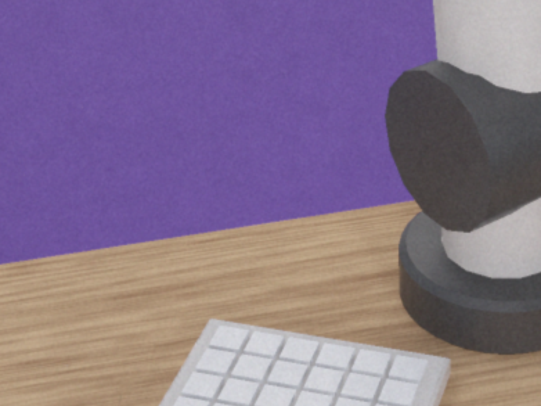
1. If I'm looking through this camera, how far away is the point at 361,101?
2.84 metres.
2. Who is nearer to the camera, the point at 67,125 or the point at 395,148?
The point at 395,148.
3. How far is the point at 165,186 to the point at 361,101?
0.43 metres.
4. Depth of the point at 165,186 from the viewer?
2.64 metres.
